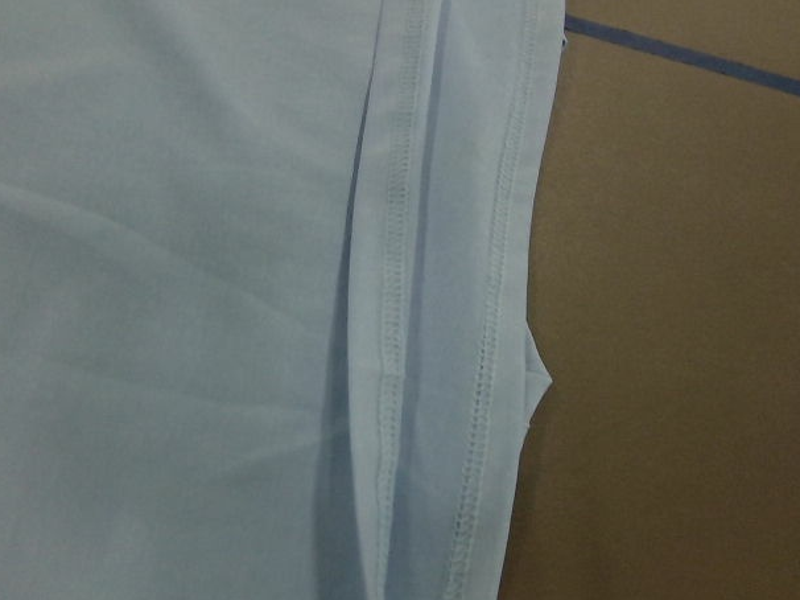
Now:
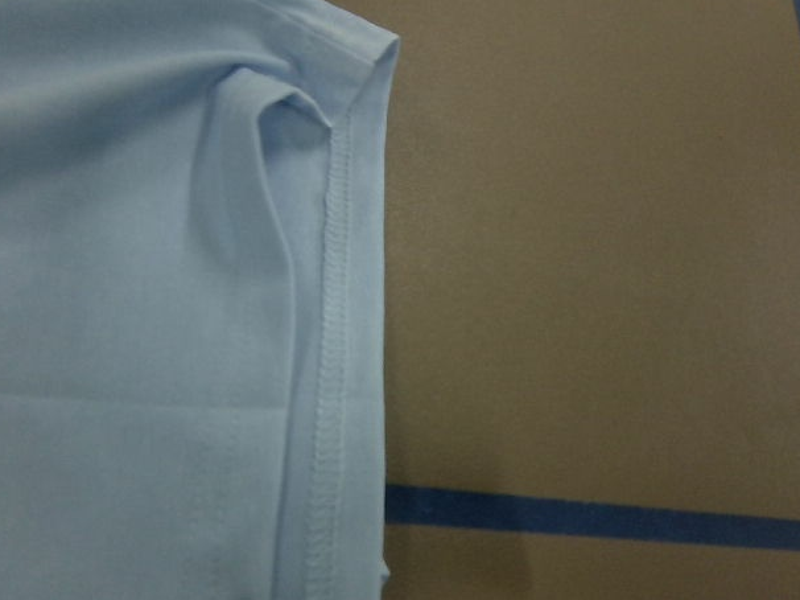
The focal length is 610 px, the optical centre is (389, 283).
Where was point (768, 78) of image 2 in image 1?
out of view
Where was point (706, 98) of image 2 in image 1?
out of view
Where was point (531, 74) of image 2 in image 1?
out of view
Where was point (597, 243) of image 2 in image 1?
out of view
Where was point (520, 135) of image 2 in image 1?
out of view
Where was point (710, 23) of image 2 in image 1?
out of view
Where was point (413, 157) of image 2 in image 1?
out of view
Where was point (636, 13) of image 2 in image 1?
out of view
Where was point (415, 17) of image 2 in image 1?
out of view
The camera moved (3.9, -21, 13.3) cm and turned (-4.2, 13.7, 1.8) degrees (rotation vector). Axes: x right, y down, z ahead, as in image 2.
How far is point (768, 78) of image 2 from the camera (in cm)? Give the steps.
In image 1: out of view, so can't triangulate
Estimated depth ~ 31.3 cm
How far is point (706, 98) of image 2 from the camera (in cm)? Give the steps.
In image 1: out of view, so can't triangulate
Estimated depth ~ 28.8 cm
